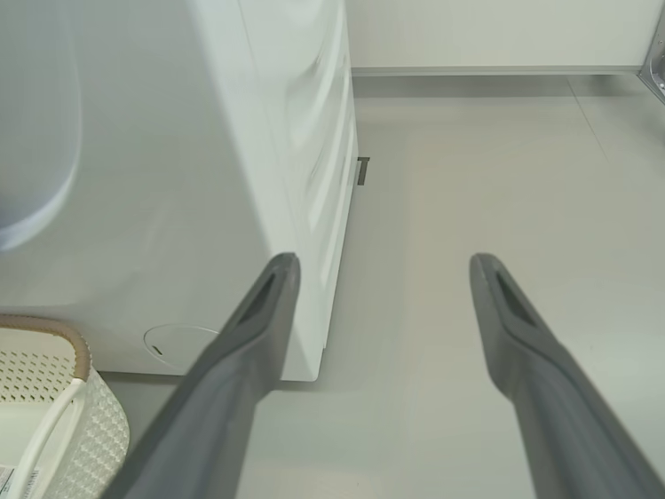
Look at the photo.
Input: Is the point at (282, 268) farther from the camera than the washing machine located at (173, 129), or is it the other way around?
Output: The washing machine located at (173, 129)
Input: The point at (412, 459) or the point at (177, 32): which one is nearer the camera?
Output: The point at (177, 32)
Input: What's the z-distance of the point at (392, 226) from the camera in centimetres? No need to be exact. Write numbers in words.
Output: Seventy-two centimetres
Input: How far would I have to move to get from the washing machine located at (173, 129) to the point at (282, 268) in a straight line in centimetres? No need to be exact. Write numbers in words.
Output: Twenty centimetres
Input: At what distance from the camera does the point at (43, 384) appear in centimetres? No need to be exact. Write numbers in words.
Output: Fifty centimetres
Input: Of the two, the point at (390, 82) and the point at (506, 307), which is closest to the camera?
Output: The point at (506, 307)
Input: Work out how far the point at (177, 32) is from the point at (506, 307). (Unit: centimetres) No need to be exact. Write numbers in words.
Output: Twenty-one centimetres
